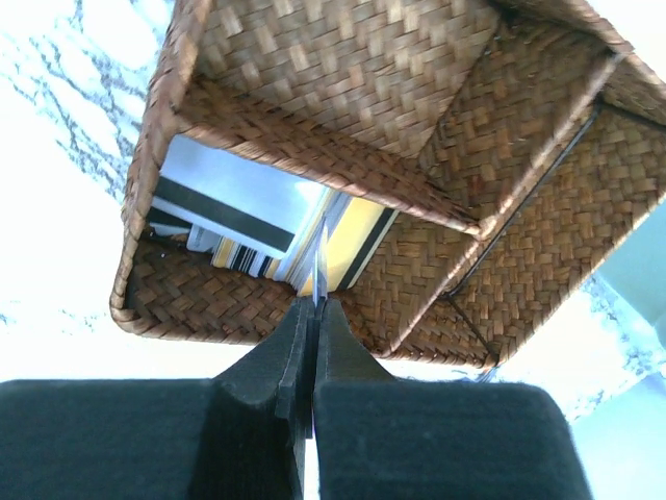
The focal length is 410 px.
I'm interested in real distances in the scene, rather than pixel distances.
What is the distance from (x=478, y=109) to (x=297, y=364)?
0.619 feet

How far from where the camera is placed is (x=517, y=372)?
49.7 cm

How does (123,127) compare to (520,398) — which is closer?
(520,398)

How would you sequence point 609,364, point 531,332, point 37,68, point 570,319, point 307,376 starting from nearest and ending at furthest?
point 307,376 → point 37,68 → point 531,332 → point 570,319 → point 609,364

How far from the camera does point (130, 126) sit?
0.643ft

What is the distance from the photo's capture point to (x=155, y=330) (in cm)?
17.6

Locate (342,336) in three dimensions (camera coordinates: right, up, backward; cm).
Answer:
(0.2, -2.1, -10.4)

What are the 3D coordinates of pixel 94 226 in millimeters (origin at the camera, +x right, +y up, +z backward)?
(-133, 16, -221)

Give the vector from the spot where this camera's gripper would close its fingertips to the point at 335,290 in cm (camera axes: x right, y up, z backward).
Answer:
(0.6, -0.5, -12.4)

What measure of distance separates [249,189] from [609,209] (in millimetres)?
223

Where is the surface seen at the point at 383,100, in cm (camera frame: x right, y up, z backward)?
(2.6, 8.6, -22.6)

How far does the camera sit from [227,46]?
0.19 metres

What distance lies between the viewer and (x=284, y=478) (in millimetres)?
67

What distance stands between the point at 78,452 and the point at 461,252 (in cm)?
19.9

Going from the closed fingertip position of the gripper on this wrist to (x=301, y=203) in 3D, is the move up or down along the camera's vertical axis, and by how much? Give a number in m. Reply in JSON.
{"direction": "up", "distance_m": 0.045}

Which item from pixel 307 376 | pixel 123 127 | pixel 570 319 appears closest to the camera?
pixel 307 376

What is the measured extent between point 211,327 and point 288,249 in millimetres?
59

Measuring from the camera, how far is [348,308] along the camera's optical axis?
0.27 metres

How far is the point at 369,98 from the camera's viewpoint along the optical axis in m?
0.22

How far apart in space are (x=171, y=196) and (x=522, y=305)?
244 mm

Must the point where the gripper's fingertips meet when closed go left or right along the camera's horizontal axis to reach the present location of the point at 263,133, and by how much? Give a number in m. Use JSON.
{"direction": "left", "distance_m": 0.023}

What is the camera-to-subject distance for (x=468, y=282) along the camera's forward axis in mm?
340

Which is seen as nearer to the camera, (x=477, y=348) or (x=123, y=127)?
(x=123, y=127)

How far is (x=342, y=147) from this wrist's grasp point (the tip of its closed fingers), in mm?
97

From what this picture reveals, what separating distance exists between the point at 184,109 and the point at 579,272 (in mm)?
251

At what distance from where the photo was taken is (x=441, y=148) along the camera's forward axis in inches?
9.48

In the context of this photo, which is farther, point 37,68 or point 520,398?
point 37,68
